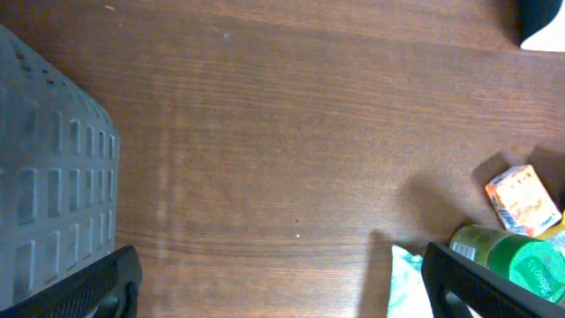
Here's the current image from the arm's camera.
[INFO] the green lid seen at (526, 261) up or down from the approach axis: down
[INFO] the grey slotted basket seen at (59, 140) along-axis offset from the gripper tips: 9.6 centimeters
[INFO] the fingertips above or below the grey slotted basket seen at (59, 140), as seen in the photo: below
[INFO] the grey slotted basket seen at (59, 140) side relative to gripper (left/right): left
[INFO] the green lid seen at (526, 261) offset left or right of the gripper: 23.1 centimeters to the right
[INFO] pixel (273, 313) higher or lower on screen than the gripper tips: lower
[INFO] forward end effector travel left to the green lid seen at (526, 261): 12.9 centimeters
